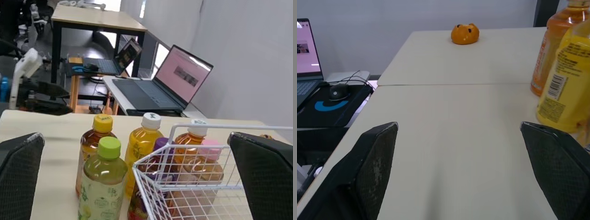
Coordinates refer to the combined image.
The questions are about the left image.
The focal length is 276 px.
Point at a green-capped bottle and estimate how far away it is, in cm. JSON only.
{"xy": [100, 187], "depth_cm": 37.0}
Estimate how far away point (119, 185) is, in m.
0.37
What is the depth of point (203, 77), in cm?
119.0
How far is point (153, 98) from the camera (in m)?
1.24
